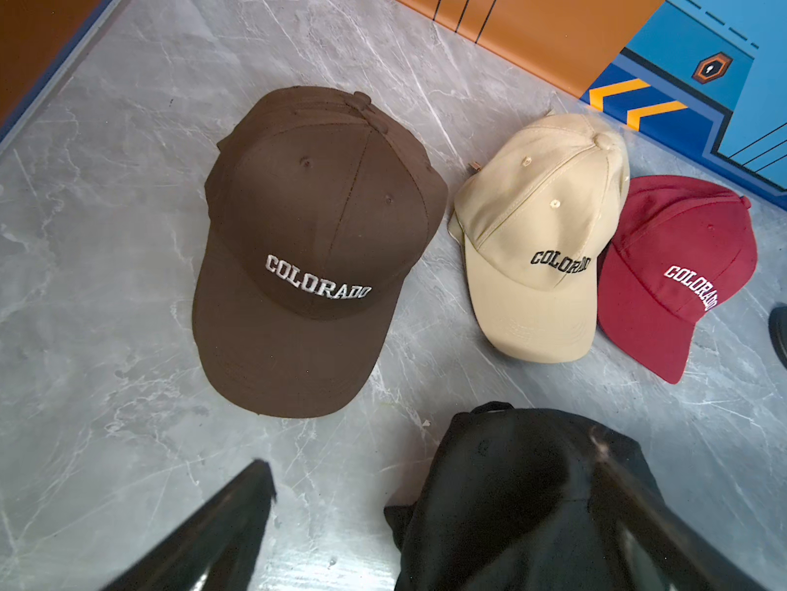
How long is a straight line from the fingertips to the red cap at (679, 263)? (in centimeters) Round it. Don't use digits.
forty-two centimetres
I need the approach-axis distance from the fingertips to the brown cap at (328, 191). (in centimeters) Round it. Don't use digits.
sixteen centimetres
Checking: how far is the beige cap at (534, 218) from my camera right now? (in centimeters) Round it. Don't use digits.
thirty-two centimetres
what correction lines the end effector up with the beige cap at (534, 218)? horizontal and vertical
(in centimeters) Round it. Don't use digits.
ten centimetres to the right, zero centimetres up
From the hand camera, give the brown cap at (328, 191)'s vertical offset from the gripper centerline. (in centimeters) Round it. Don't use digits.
four centimetres up
